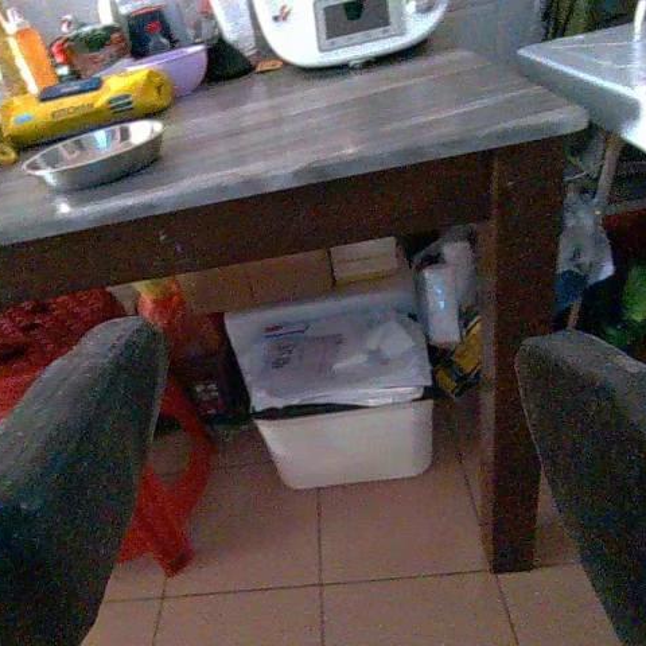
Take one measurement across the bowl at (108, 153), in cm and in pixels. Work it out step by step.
Real span ≈ 12.8 cm
Endpoints: (33, 175), (160, 139)
Span in pixels = √((160 − 33)² + (175 − 139)²) = 132 px
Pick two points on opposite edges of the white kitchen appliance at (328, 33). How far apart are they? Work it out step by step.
Real span ≈ 23.1 cm
Endpoints: (263, 33), (429, 33)
Span in pixels = 429 − 263 = 166 px
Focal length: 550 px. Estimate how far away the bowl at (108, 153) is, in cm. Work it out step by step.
Distance from the camera = focal length × real span / span in pixels = 550 × 12.8 / 132 = 53.3 cm
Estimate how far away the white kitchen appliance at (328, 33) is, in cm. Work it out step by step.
Distance from the camera = focal length × real span / span in pixels = 550 × 23.1 / 166 = 76.5 cm
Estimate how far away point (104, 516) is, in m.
0.072
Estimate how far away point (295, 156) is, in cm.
48.0
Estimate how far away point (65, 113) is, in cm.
76.3
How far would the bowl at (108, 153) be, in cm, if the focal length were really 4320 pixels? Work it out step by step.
Distance from the camera = focal length × real span / span in pixels = 4320 × 12.8 / 132 = 418.9 cm
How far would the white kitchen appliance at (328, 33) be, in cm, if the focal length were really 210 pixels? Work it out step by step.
Distance from the camera = focal length × real span / span in pixels = 210 × 23.1 / 166 = 29.2 cm
